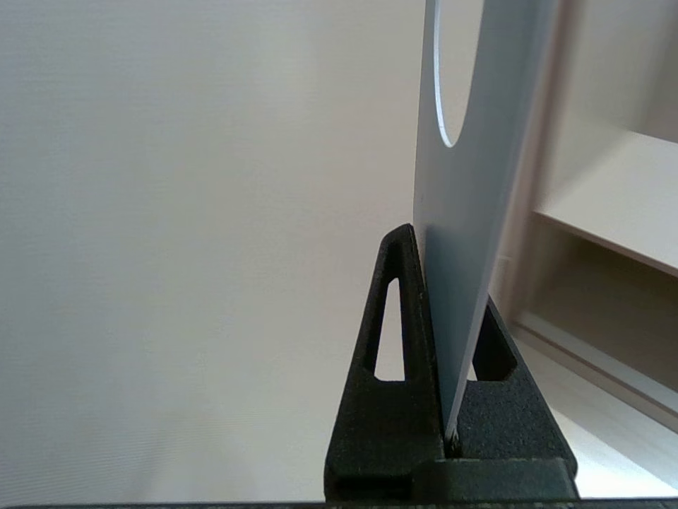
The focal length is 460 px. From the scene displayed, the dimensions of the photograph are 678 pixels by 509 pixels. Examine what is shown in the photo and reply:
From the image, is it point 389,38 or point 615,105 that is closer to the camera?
point 389,38

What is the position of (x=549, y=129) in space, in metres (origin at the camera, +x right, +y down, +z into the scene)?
(0.361, -0.214, 0.761)

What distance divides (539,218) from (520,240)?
0.07m

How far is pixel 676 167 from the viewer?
0.98 metres

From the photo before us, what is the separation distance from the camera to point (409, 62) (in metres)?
0.35

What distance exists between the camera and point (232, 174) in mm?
251

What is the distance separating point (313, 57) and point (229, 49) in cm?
6.2

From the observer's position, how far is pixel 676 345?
1.03 m

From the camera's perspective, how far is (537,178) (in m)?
0.83

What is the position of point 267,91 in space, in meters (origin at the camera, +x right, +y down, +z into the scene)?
(-0.038, -0.087, 0.251)

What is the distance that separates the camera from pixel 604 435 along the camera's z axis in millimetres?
945

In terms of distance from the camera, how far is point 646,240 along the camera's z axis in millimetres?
856

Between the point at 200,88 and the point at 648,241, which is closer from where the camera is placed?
the point at 200,88

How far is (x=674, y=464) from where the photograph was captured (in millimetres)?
864

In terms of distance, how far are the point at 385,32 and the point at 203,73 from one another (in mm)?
163

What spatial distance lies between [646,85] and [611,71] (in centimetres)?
26.2

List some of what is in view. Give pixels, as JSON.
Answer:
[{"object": "sign", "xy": [462, 213]}]

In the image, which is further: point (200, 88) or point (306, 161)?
point (306, 161)
